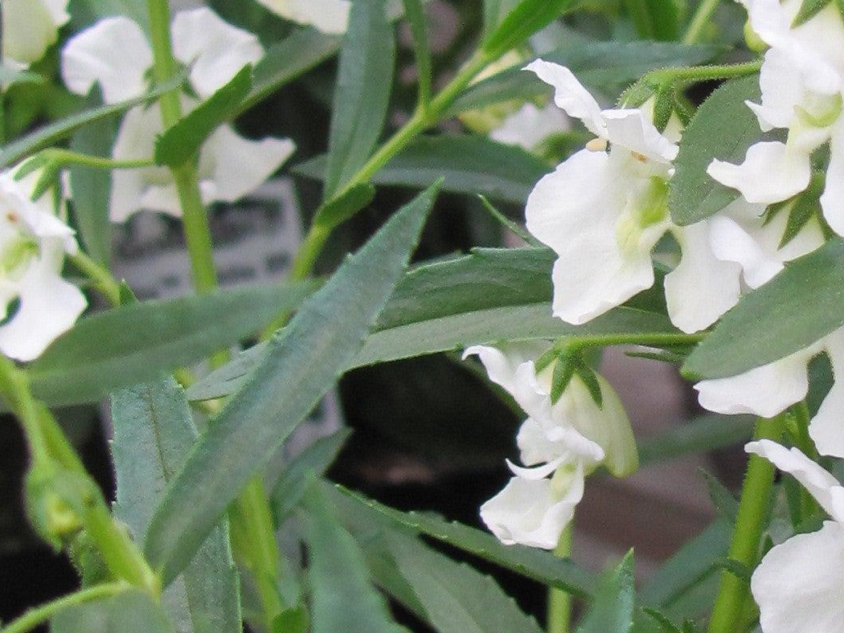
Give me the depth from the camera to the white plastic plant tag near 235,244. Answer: 17.2 in
